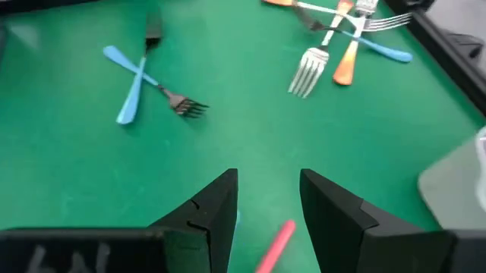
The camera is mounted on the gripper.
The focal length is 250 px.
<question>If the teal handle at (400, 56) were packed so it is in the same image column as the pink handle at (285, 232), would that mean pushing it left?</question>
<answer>yes</answer>
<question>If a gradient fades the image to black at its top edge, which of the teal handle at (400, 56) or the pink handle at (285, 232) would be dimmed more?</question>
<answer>the teal handle</answer>
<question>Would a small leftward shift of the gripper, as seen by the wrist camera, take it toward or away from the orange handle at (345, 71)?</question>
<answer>away from</answer>
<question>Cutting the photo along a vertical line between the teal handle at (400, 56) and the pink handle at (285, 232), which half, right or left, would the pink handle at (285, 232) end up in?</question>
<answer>left</answer>
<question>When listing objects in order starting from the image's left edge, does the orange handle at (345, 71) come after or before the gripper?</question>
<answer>after</answer>
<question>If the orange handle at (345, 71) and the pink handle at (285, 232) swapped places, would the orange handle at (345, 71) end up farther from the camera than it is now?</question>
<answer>no</answer>
